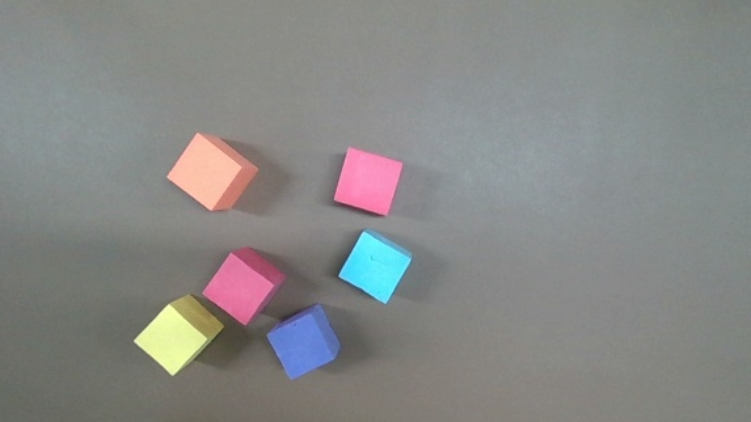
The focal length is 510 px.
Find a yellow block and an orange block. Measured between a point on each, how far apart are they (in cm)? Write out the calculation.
Yellow block: pixel (182, 328), depth ≈ 57.2 cm
Orange block: pixel (209, 171), depth ≈ 53.4 cm
Gap across the image ≈ 17.5 cm
Depth gap = 57.2 − 53.4 = 3.8 cm
Total distance = √(gap across the image² + depth gap²) = √(17.5² + 3.8²) = 17.9 cm
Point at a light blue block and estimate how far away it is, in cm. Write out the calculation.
Position in the image: (375, 266)
Edges: (361, 290), (390, 240)
Size in the image = √((390 − 361)² + (290 − 240)²) = 58 px
True size ≈ 6.4 cm
Distance from the camera = focal length × true size / size in the image = 510 × 6.4 / 58 = 56.3 cm
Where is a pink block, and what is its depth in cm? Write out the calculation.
Position in the image: (244, 285)
Edges: (225, 310), (263, 258)
Size in the image = √((263 − 225)² + (310 − 258)²) = 64 px
True size ≈ 7.4 cm
Distance from the camera = focal length × true size / size in the image = 510 × 7.4 / 64 = 59.0 cm
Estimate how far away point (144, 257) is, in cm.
61.9
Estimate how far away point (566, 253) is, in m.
0.605
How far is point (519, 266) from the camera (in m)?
0.609
